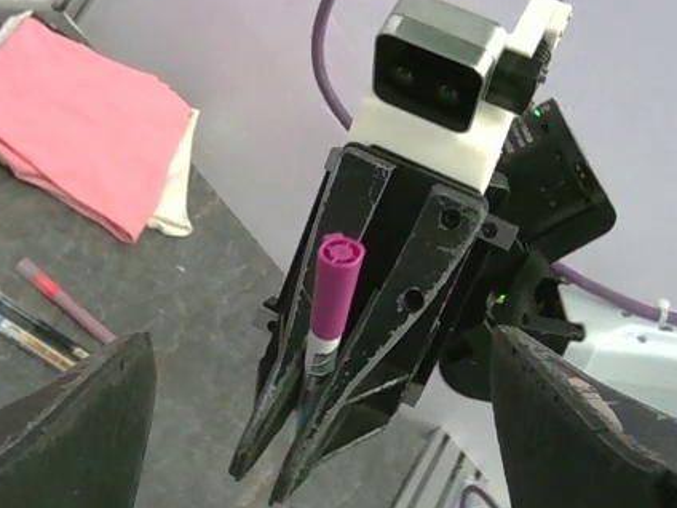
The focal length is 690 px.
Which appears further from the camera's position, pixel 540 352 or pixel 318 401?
pixel 318 401

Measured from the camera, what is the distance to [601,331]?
0.38m

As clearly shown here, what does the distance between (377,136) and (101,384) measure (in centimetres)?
18.4

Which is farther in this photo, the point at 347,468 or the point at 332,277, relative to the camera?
the point at 347,468

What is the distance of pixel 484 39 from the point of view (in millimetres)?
237

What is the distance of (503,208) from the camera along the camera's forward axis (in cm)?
33.9

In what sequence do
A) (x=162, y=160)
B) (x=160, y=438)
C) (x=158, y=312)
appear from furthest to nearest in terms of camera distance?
(x=162, y=160) > (x=158, y=312) > (x=160, y=438)

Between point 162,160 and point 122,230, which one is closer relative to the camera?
point 122,230

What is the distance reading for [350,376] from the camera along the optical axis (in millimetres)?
236

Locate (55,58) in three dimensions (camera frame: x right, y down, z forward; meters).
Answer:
(-0.303, -0.209, 0.731)

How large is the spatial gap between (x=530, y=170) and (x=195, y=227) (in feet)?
1.69

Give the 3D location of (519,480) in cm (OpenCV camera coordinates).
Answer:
(3.3, 4.1, 12.5)

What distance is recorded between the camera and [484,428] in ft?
2.79

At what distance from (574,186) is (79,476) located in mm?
279

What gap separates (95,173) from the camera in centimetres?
66.8

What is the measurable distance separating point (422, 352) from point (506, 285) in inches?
3.71

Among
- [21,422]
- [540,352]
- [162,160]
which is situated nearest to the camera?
[21,422]

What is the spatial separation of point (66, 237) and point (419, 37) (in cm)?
48.5

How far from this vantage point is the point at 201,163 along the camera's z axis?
2.932 feet

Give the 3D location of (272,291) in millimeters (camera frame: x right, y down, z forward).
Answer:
(-78, 44, 801)

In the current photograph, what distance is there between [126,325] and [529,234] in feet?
1.30

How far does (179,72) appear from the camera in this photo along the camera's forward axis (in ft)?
2.87

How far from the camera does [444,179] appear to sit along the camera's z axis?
0.863 feet
